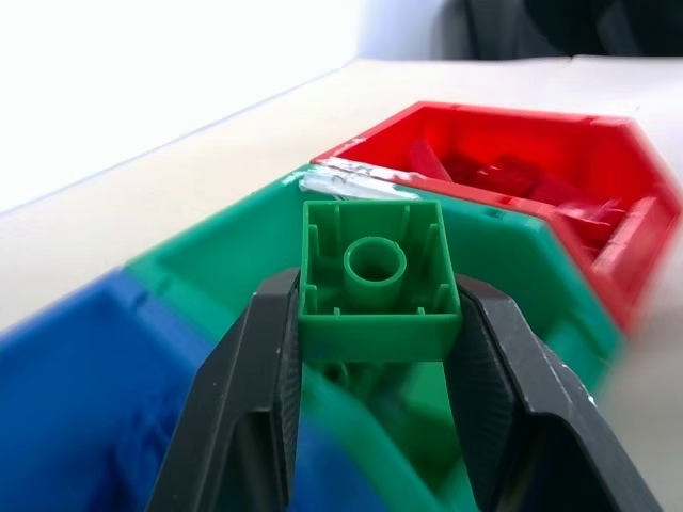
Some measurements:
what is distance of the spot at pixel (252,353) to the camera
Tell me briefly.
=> 6.7 centimeters.
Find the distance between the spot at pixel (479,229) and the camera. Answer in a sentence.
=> I'd estimate 18.3 centimeters.
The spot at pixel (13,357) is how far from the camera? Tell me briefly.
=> Close to 15.5 centimeters.
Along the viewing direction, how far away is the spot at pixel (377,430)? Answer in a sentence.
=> It's about 9.4 centimeters away.
